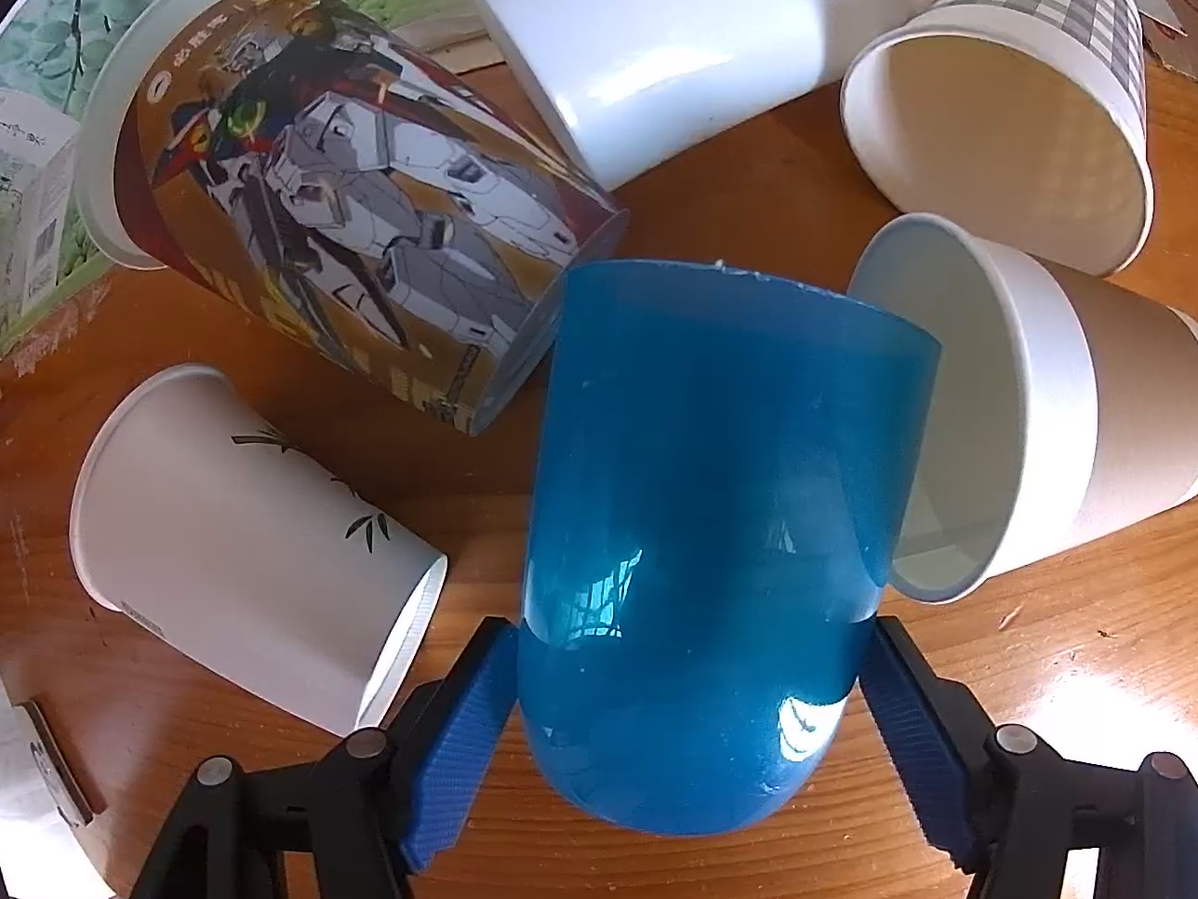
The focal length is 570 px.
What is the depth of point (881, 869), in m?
0.16
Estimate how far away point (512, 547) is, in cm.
14.5
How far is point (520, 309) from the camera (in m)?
0.08
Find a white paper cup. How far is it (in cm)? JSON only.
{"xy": [206, 529], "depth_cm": 8.7}
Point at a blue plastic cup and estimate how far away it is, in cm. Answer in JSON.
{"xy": [732, 440], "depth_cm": 7.3}
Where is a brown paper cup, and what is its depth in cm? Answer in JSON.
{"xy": [267, 146], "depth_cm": 6.4}
